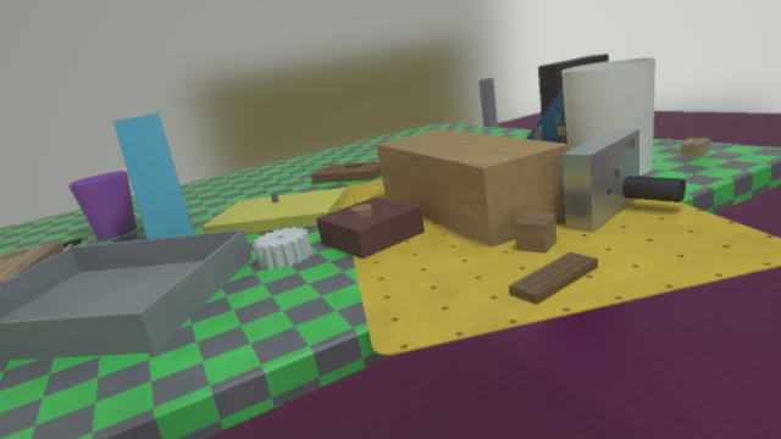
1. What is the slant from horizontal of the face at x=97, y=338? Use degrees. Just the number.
90
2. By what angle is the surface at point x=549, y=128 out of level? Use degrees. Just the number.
90
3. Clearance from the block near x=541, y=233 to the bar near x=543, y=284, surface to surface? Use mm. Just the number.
22
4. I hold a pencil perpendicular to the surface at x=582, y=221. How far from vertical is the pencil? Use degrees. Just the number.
90
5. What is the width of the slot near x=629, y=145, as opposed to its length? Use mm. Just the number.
10
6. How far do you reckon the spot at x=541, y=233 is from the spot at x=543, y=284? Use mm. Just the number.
69
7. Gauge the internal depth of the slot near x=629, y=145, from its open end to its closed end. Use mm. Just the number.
3
